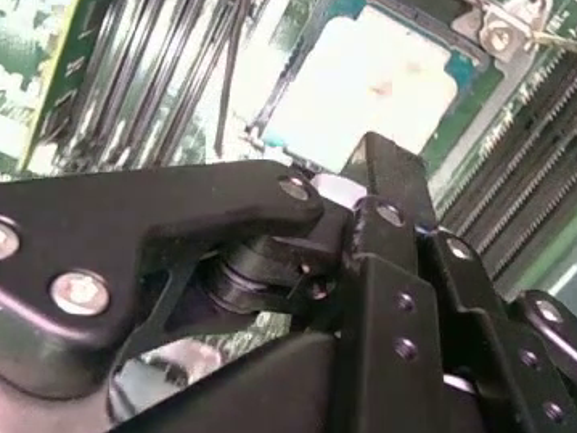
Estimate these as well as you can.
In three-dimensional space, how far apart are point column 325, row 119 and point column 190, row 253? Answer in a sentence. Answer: They're about 0.100 metres apart.
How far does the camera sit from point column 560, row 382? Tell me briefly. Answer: 0.094 metres or so.
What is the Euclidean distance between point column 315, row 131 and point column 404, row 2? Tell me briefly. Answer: Estimated: 0.045 metres.
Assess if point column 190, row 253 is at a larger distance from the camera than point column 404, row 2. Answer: No.
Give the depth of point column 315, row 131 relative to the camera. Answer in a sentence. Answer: That's 0.194 metres.
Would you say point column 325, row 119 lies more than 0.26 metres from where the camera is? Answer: No.
